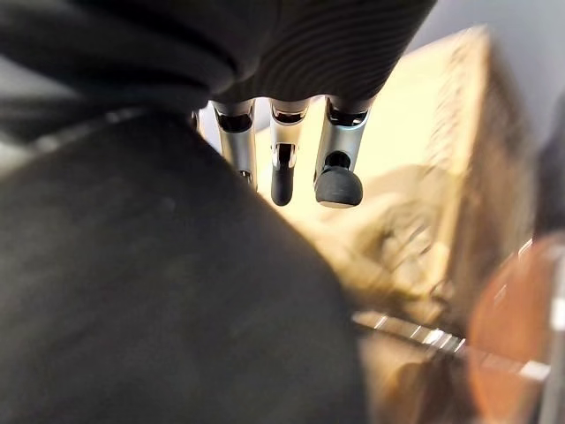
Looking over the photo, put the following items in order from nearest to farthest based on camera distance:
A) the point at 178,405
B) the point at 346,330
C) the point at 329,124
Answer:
the point at 178,405 → the point at 346,330 → the point at 329,124

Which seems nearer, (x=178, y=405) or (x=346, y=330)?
(x=178, y=405)

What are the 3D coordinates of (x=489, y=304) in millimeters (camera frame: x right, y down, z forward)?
(106, 38, 135)

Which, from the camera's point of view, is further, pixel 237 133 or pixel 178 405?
pixel 237 133

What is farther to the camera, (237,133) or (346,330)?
(237,133)

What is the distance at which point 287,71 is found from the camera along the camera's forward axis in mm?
70

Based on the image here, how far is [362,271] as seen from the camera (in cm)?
14.2

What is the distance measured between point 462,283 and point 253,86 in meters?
0.12

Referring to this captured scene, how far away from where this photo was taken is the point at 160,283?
0.161 feet

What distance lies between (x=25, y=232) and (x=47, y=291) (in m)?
0.01

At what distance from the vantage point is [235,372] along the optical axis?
49 mm

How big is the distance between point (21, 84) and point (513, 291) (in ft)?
0.64

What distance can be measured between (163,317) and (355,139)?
100mm

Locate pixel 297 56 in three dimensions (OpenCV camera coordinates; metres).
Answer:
(0.007, -0.039, 0.065)

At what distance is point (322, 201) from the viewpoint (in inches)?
4.45

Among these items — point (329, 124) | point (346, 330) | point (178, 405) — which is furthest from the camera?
point (329, 124)

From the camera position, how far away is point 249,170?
14.5cm

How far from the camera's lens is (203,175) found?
0.198 feet

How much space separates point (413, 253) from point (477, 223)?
0.04m

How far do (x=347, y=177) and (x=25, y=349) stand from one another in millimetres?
105

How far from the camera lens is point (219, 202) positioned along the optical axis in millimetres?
61

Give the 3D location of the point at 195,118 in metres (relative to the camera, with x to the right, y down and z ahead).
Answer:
(-0.017, -0.025, 0.066)

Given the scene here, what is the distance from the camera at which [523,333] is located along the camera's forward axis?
0.13 m
